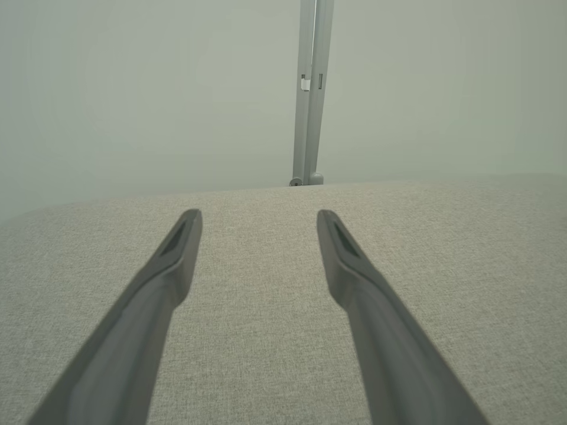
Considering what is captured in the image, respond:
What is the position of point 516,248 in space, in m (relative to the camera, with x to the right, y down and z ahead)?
(0.265, 0.041, 0.355)

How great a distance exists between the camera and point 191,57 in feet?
1.952

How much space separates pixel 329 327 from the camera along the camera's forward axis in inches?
9.95

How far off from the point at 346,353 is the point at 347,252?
0.584ft

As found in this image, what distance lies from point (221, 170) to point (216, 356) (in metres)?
0.578

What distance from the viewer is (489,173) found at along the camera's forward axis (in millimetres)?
923

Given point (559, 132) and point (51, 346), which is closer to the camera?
point (51, 346)

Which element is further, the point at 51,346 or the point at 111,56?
the point at 111,56

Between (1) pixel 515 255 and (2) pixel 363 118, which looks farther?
(2) pixel 363 118

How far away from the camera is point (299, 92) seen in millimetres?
687

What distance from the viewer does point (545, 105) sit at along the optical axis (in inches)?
32.83

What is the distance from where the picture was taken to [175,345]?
229 mm

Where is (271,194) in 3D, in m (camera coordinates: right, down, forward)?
(-0.020, -0.029, 0.458)

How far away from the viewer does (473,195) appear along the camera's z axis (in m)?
0.478

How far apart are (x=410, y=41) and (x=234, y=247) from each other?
2.155ft

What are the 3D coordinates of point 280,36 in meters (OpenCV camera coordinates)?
(-0.005, -0.381, 0.613)

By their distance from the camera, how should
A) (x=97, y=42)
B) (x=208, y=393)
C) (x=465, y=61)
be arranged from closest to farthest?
(x=208, y=393), (x=97, y=42), (x=465, y=61)

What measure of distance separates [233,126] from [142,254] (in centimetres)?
46.1

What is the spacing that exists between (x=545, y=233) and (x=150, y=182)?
76.1 centimetres

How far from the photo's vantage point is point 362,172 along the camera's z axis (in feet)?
2.781

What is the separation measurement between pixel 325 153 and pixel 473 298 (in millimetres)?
566

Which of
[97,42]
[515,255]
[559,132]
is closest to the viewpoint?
[515,255]

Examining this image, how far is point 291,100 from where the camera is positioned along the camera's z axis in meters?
0.691
